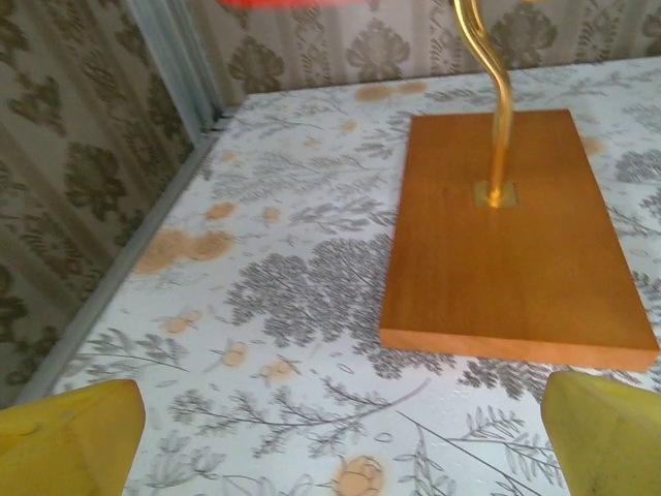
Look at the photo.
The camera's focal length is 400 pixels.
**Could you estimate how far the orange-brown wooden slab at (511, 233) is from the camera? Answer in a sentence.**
The orange-brown wooden slab at (511, 233) has a depth from the camera of 227 mm.

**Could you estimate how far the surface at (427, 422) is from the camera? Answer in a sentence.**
The surface at (427, 422) has a depth from the camera of 181 mm.

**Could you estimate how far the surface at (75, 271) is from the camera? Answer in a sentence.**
The surface at (75, 271) has a depth from the camera of 336 mm.

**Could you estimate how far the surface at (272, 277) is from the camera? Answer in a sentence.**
The surface at (272, 277) has a depth from the camera of 261 mm.

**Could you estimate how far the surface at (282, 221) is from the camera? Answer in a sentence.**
The surface at (282, 221) has a depth from the camera of 298 mm.

